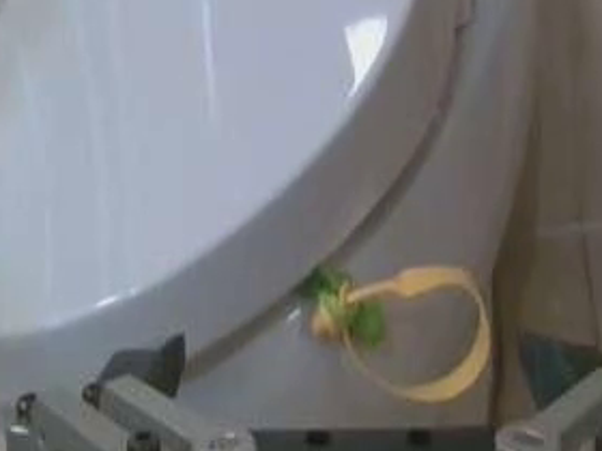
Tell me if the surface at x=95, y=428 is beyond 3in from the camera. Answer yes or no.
Yes
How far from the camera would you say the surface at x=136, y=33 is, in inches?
19.2in
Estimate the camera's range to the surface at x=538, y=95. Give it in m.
0.987m
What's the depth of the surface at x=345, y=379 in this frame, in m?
0.401m
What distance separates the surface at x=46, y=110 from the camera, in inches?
18.7in
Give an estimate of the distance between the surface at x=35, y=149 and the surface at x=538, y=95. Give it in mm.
751mm
